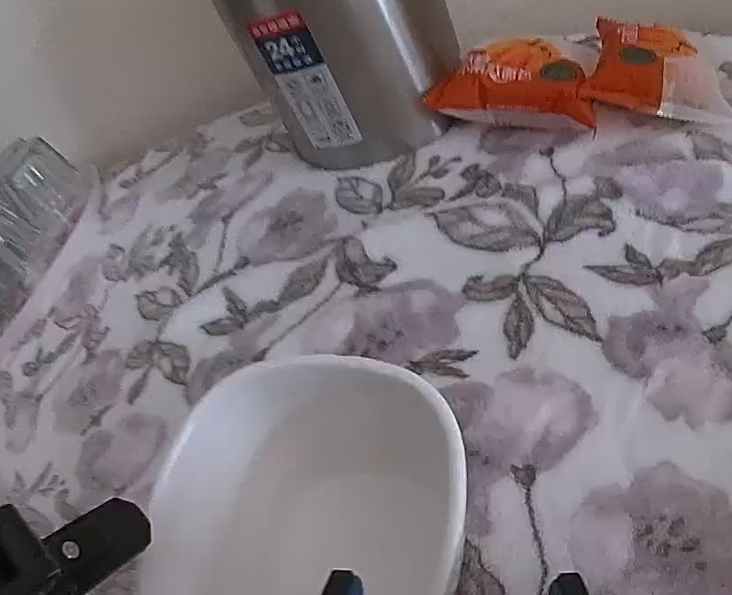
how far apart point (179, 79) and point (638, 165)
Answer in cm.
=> roughly 41.7 centimetres
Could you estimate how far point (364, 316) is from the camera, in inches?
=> Somewhere near 10.4 inches.
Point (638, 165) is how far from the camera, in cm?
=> 25.7 centimetres from the camera.
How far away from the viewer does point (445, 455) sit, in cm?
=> It's roughly 14.3 centimetres from the lens.
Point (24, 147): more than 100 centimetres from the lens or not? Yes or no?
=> no
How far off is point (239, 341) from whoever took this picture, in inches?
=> Approximately 11.5 inches.
